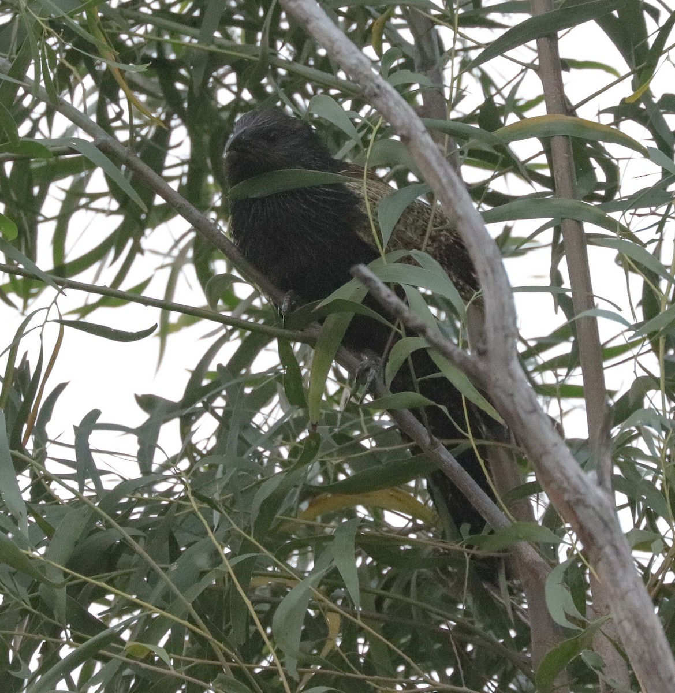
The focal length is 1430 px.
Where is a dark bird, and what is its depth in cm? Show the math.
Position in the image: (339, 243)
Opposite edges: (249, 112), (488, 493)
Apparent size = √((488 - 249)² + (493 - 112)²) = 450 px
Actual size ≈ 37.3 cm
Distance = focal length × actual size / apparent size = 1430 × 37.3 / 450 = 118.5 cm
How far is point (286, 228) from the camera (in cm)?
118.5
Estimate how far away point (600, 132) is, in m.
0.900
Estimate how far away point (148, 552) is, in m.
0.973
